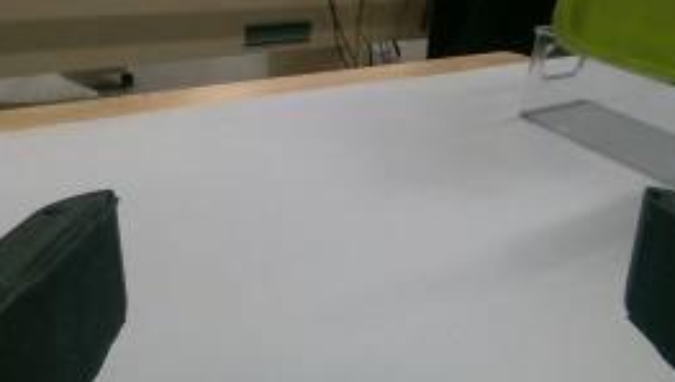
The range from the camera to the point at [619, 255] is 30 cm.
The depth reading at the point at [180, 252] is 27 cm.
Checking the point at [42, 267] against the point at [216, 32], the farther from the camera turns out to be the point at [216, 32].
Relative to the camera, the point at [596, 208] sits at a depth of 35 cm.
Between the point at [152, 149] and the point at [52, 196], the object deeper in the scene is the point at [152, 149].
